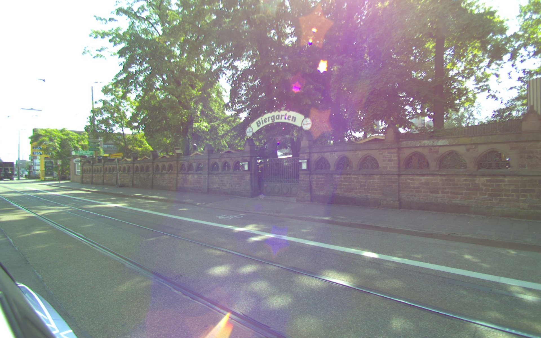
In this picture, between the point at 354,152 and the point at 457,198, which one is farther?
the point at 354,152

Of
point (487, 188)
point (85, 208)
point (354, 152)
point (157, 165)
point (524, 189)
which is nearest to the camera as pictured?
point (524, 189)

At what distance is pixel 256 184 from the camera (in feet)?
46.3

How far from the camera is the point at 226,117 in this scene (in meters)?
29.4

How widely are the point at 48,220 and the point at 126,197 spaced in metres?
9.34

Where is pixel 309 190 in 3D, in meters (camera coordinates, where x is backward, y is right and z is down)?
(-11.56, 1.78, 0.90)

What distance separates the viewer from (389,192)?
9.41 m

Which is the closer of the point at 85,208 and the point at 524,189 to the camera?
the point at 524,189

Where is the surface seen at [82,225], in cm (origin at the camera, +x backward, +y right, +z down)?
(-781, -510, 156)

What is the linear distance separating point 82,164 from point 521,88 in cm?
4168

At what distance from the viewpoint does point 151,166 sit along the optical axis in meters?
21.1

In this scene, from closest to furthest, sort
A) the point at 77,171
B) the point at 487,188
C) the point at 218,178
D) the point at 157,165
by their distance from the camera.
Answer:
the point at 487,188, the point at 218,178, the point at 157,165, the point at 77,171

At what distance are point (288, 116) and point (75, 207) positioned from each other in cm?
1027

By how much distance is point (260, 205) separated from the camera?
1159 centimetres

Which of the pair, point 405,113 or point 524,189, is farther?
point 405,113

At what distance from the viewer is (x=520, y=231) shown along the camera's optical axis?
6125 mm

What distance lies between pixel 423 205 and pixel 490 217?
1704 millimetres

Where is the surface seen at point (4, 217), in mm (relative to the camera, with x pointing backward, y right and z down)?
(-9506, -8849, 1624)

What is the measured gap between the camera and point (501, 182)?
7.54 meters

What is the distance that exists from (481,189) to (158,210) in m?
10.8

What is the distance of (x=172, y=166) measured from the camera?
19.1 m

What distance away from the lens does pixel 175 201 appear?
13.8 metres

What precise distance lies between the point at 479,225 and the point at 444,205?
1653 mm
